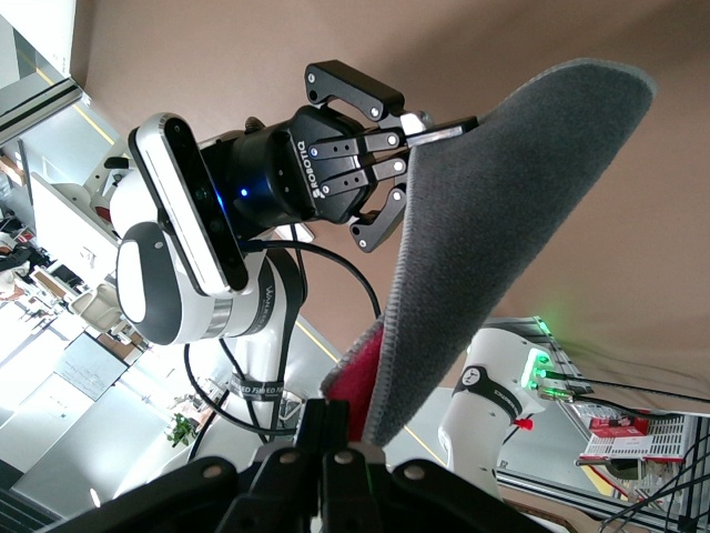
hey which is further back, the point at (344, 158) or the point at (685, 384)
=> the point at (685, 384)
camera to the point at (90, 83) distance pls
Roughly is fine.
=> 1013 mm
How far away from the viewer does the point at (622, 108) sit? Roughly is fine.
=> 216 mm
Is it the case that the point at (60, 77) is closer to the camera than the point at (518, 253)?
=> no
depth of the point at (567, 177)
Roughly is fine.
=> 207 mm
